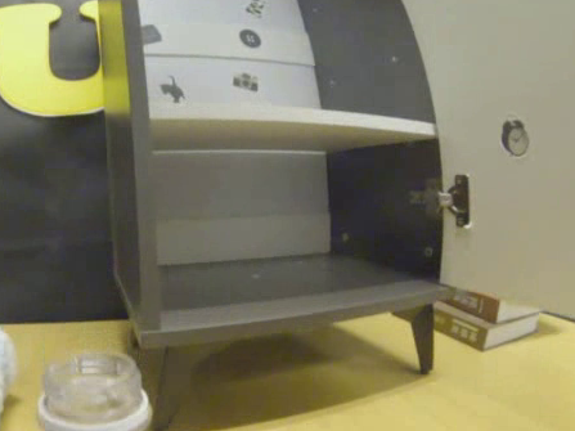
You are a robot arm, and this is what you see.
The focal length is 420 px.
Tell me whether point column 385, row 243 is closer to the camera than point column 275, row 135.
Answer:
No
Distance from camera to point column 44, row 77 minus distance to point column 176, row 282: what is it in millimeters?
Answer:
About 160 mm
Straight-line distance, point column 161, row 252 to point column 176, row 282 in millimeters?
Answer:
About 116 mm
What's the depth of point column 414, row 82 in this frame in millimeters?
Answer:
About 520 mm
